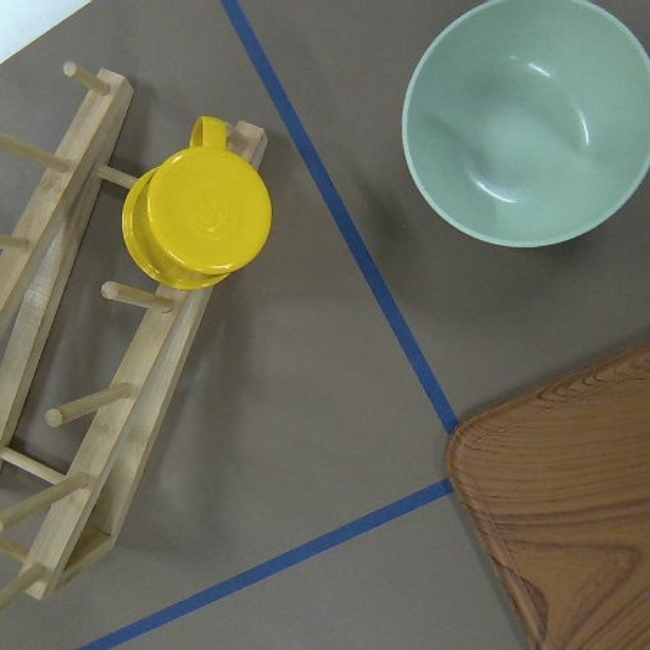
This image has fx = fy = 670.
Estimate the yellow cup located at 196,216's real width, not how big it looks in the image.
Looks like 6.7 centimetres.
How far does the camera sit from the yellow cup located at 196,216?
Depth: 34.8 centimetres.
